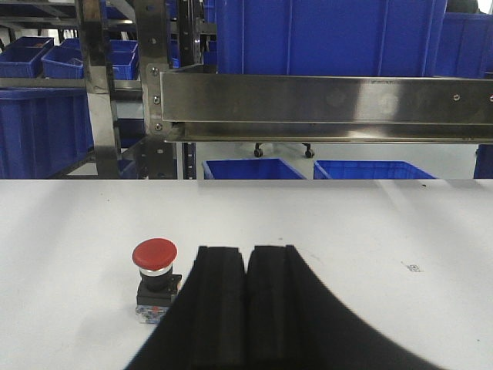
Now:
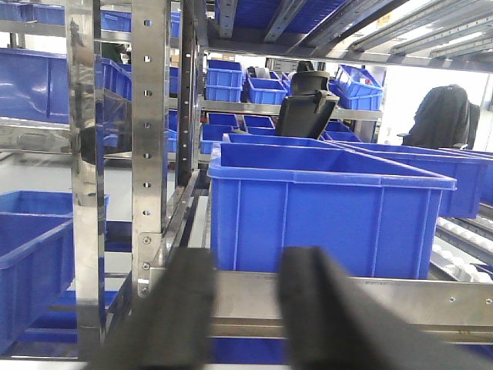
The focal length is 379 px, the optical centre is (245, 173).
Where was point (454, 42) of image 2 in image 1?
out of view
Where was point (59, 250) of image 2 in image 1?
[70, 110]
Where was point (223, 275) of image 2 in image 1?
[231, 78]
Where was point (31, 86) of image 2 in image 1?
out of view
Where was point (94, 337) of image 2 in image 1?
[113, 170]
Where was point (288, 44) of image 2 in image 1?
out of view
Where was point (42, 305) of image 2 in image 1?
[60, 159]
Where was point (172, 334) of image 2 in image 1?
on the gripper
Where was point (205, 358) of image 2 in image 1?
on the gripper
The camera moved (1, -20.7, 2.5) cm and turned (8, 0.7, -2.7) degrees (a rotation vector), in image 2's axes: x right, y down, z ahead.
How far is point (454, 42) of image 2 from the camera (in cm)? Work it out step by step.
Match in image 1: out of view, so can't triangulate
Estimated depth ≈ 141.5 cm
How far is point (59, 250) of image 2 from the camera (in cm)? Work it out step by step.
Match in image 1: (70, 110)
Lens distortion: small
Corrected for the turn = (70, 110) rotated by (-8, -0.7, 2.7) degrees = (69, 155)
Disparity in y = 155 - 250 = -95 px
Pixels from centre = 155 - 173 = -18 px
Depth = (focal length × move down - pixels from centre × move ahead) / disparity = (379 × (-20.7) - (-18) × 2.5) / (-95) = (-7845.3 - (-45)) / (-95) = -7800.3 / (-95) = 82.1 cm
